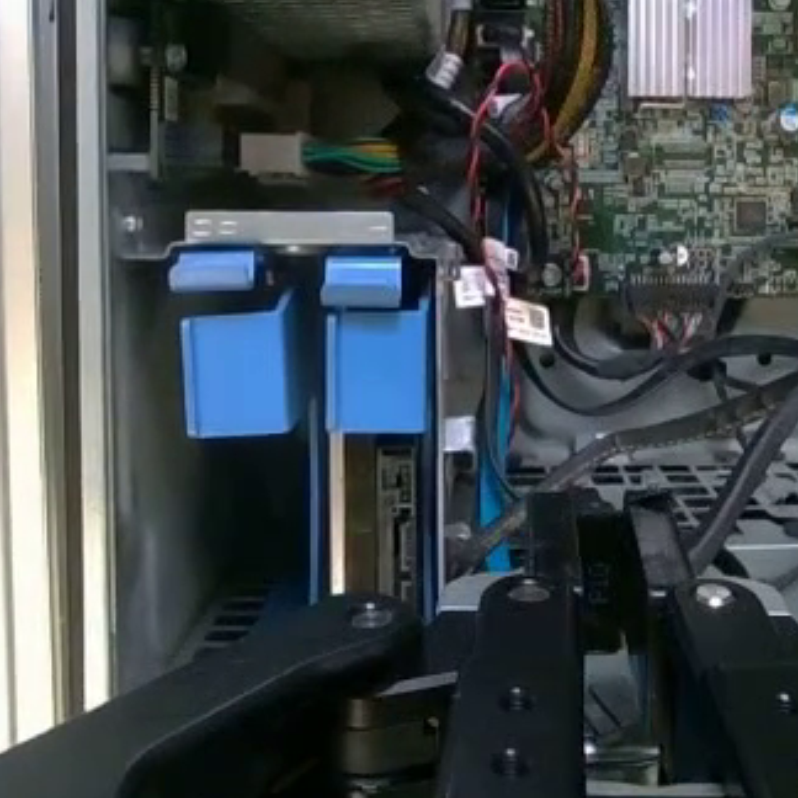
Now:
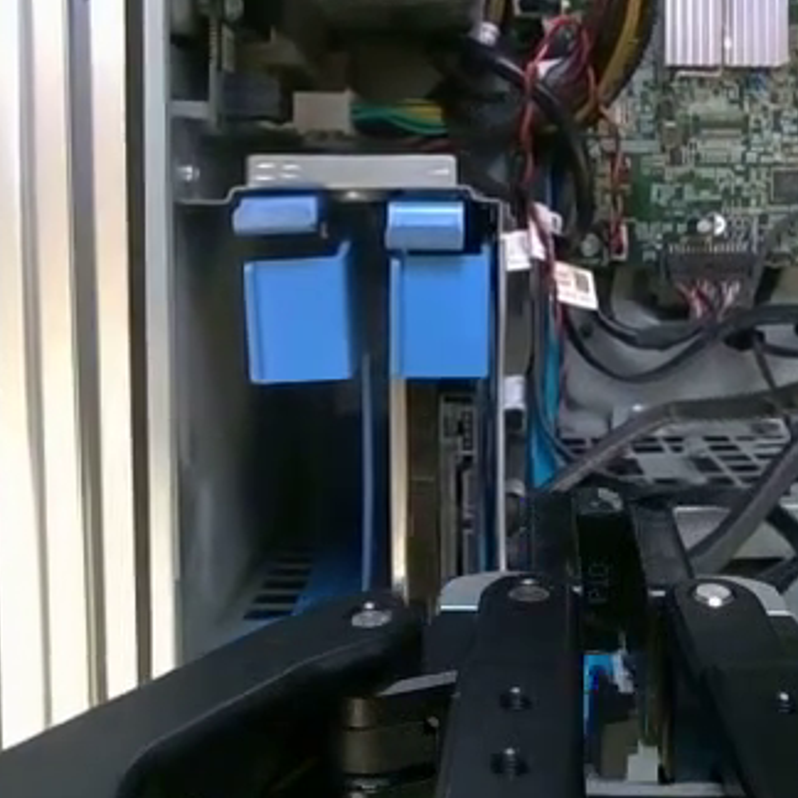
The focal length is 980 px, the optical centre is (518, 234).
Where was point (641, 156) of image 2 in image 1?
[604, 186]
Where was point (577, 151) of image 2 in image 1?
[529, 191]
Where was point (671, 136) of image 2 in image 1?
[634, 167]
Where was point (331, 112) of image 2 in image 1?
[282, 153]
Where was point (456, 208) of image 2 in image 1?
[394, 263]
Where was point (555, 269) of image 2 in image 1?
[507, 307]
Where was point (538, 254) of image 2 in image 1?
[490, 292]
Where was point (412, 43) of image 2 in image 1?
[374, 73]
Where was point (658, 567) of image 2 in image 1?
on the gripper
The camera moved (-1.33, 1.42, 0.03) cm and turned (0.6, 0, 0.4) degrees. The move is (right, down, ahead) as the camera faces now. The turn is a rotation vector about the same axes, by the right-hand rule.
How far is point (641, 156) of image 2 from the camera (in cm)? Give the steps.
In image 1: (604, 186)
Lens distortion: small
Without the rotation = (604, 186) rotated by (-0.6, 0, -0.4) degrees = (604, 196)
Disparity in y = 196 − 156 = 40 px
Pixels from centre = 196 − 234 = -38 px
Depth = (focal length × move down − pixels from centre × move ahead) ÷ disparity = (980 × 1.42 − (-38) × 0.03) ÷ 40 = (1391.6 − (-1.14)) ÷ 40 = 1392.74 ÷ 40 = 34.8 cm
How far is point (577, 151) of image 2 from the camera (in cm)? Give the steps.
In image 1: (529, 191)
Lens distortion: small
Without the rotation = (529, 191) rotated by (-0.6, 0, -0.4) degrees = (529, 201)
Disparity in y = 201 − 151 = 50 px
Pixels from centre = 201 − 234 = -33 px
Depth = (focal length × move down − pixels from centre × move ahead) ÷ disparity = (980 × 1.42 − (-33) × 0.03) ÷ 50 = (1391.6 − (-0.99)) ÷ 50 = 1392.59 ÷ 50 = 27.9 cm
